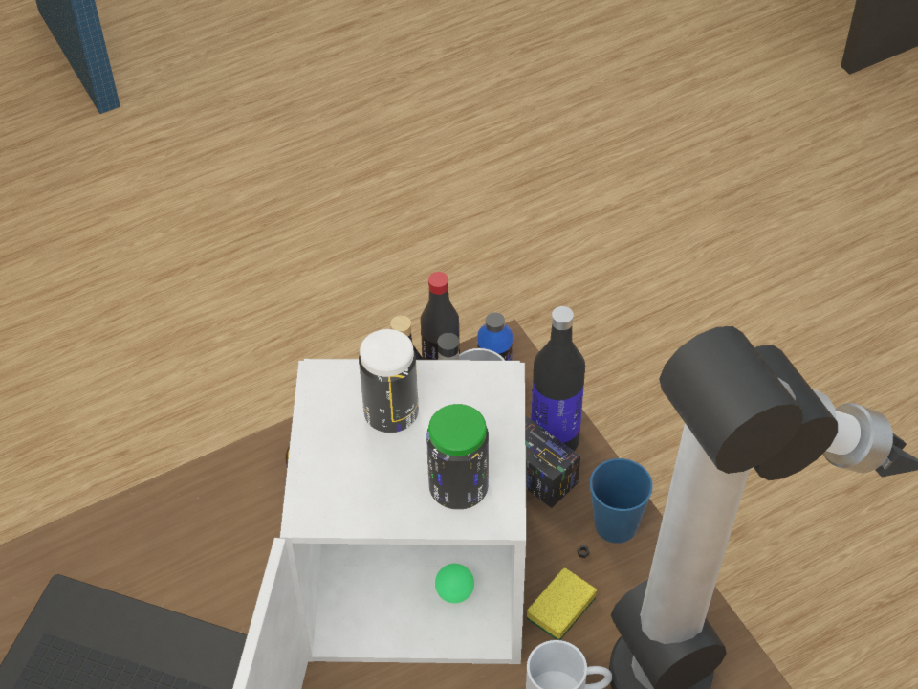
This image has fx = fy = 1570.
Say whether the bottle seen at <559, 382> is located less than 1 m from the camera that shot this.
no

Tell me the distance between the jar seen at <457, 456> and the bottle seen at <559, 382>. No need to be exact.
roughly 0.4 m

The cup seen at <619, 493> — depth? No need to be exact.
roughly 2.3 m

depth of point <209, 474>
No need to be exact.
roughly 2.4 m

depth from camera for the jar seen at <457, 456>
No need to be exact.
roughly 1.9 m

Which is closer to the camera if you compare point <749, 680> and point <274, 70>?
point <749, 680>

